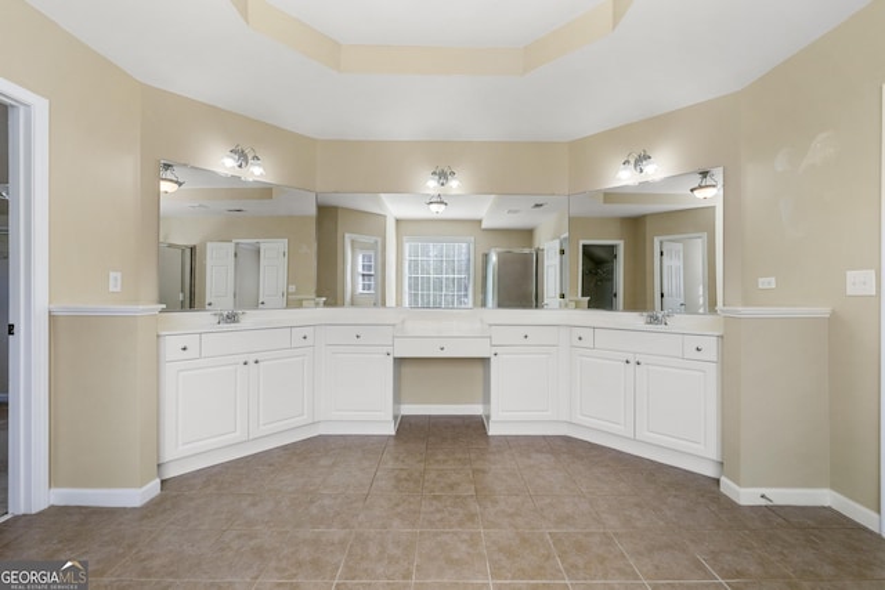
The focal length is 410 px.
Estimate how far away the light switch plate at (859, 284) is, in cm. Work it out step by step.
Opposite edges: (845, 282), (876, 282)
Physical span ≈ 14.7 cm
Span in pixels = 876 − 845 = 31 px
Distance = focal length × physical span / span in pixels = 410 × 14.7 / 31 = 194.4 cm
